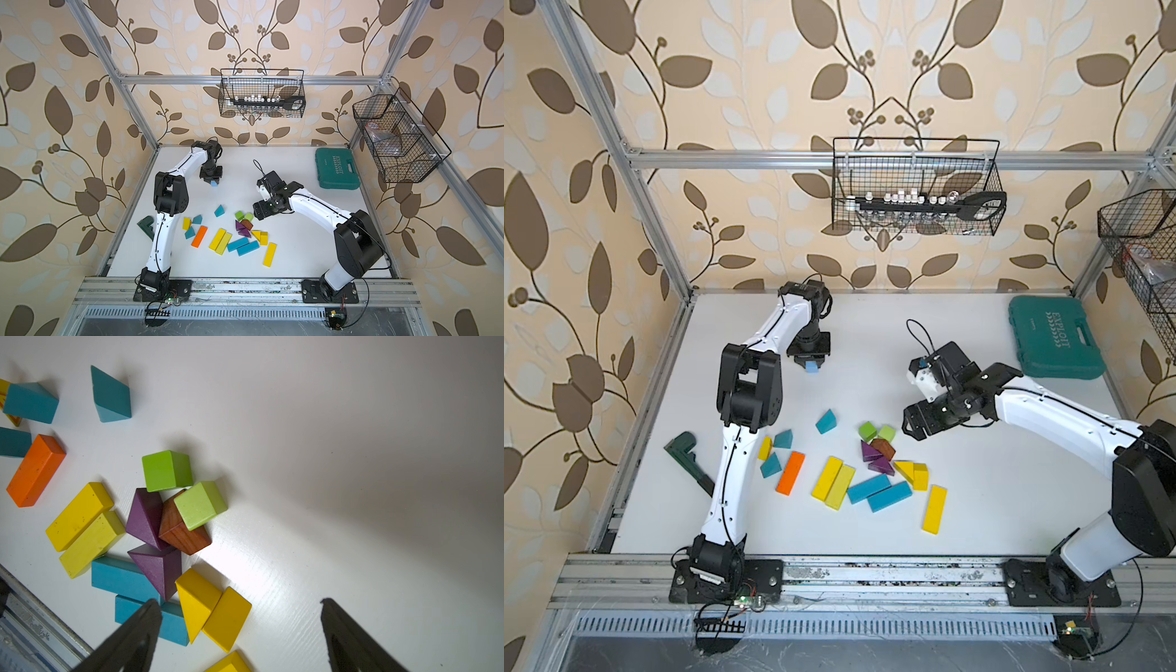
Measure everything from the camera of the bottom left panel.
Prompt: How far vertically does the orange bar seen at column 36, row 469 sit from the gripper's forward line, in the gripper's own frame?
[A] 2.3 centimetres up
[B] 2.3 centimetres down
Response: A

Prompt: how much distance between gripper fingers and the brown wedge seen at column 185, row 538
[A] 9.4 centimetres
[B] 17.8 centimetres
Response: A

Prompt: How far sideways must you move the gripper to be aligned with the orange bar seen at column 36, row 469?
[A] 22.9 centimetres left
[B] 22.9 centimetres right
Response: A

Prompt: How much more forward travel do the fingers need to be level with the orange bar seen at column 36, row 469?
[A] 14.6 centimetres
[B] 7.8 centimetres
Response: A

